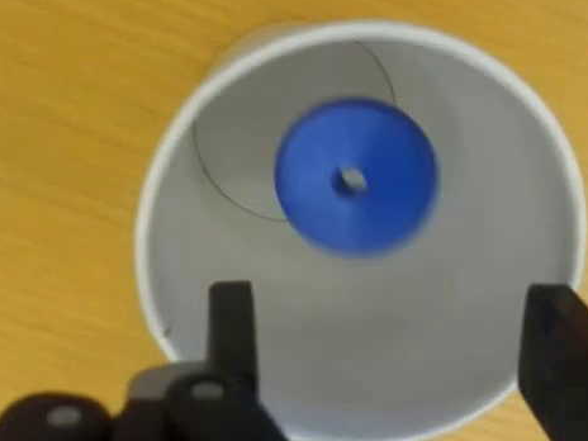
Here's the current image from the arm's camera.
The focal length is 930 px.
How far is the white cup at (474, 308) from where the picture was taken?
Its depth is about 22cm.
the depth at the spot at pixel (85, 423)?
11cm from the camera.
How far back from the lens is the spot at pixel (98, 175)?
The camera is 28cm from the spot at pixel (98, 175).
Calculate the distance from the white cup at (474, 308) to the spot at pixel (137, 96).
Around 12cm.
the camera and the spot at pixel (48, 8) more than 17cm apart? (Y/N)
Y
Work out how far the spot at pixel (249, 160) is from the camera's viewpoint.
The depth is 28cm.
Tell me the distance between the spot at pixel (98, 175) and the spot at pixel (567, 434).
Estimated: 17cm.
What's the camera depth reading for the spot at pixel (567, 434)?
About 15cm from the camera.
